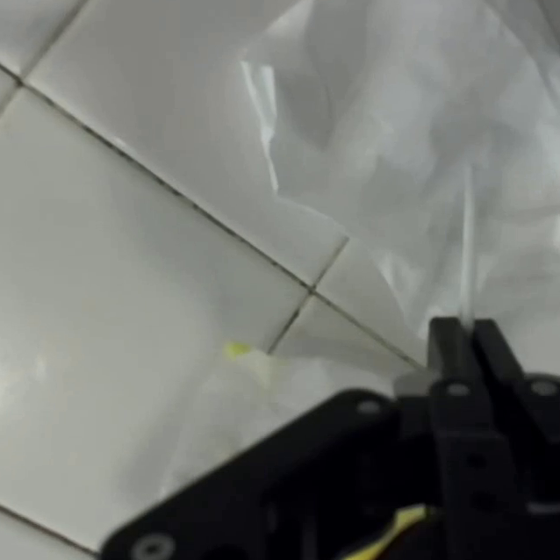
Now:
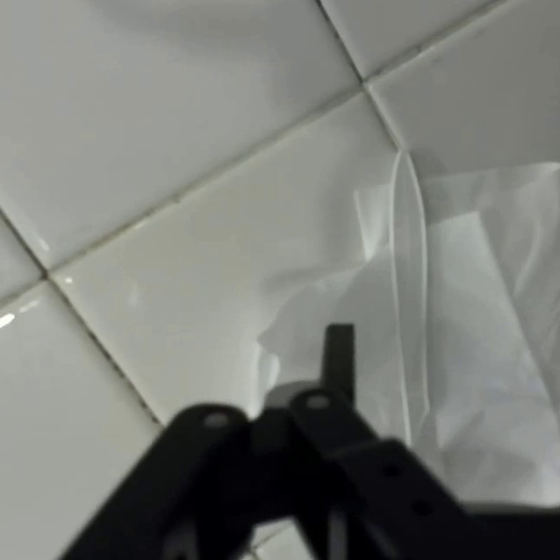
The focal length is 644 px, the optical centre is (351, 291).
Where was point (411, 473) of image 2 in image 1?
on the gripper
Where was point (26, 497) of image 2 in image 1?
[92, 304]
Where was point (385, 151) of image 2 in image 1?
out of view
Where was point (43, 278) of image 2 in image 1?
[20, 86]
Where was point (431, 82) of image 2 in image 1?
out of view
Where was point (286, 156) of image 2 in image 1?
out of view
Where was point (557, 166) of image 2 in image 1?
out of view
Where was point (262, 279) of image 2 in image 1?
[221, 29]
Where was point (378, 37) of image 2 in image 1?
out of view
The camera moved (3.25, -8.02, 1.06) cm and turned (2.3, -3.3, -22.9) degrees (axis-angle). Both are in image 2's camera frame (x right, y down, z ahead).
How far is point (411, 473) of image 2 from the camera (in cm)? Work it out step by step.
In image 1: it moves with the camera, so can't triangulate
Depth: about 9.4 cm
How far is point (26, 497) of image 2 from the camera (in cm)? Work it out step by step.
In image 1: (92, 304)
Lens distortion: small
Corrected for the turn = (92, 304) rotated by (-2.3, 3.3, 22.9) degrees = (143, 236)
Shift in y = 236 - 497 = -261 px
Pixels from centre = 236 - 291 = -55 px
Depth = (focal length * move down - pixels from centre * move ahead) / shift = (644 * (-8.02) - (-55) * 1.06) / (-261) = (-5164.88 - (-58.3)) / (-261) = -5106.58 / (-261) = 19.6 cm
